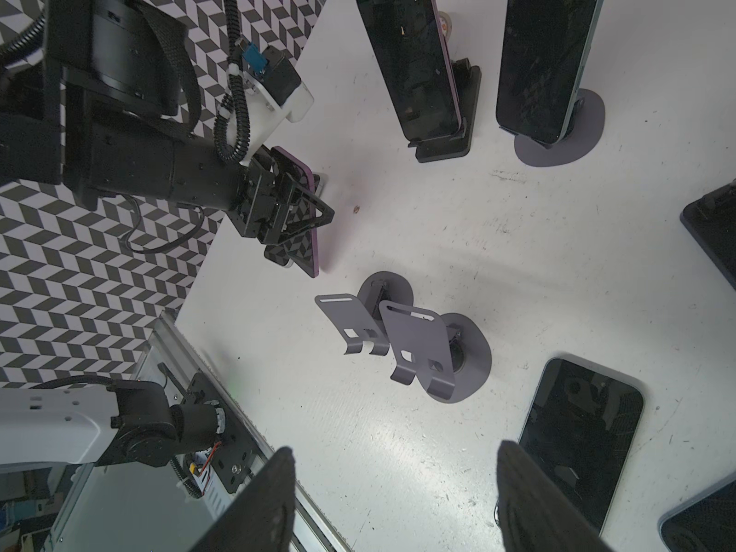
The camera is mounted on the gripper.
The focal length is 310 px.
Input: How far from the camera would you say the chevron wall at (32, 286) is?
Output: 0.524 metres.
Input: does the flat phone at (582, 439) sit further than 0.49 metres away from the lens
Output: No.
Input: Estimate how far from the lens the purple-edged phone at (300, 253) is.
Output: 0.411 metres.
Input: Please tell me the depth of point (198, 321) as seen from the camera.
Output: 0.585 metres.
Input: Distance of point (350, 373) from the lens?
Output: 0.372 metres.
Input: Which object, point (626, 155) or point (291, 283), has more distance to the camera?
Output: Point (291, 283).
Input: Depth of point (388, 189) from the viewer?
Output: 0.419 metres.
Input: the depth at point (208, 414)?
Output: 0.443 metres.
